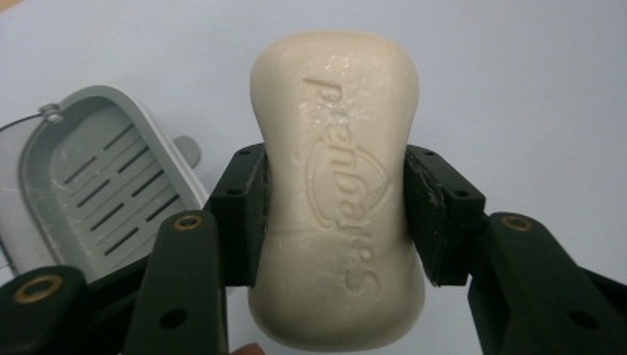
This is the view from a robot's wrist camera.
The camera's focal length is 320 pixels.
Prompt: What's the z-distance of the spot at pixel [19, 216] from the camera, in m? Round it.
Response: 0.16 meters

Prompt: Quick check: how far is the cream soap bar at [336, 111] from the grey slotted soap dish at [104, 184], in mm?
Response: 159 millimeters

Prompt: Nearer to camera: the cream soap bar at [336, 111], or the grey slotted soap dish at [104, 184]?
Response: the cream soap bar

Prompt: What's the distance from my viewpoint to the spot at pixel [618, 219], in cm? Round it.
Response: 22 centimeters

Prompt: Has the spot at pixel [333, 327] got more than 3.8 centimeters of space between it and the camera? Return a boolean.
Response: true

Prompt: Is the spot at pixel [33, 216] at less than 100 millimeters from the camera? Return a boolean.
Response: false

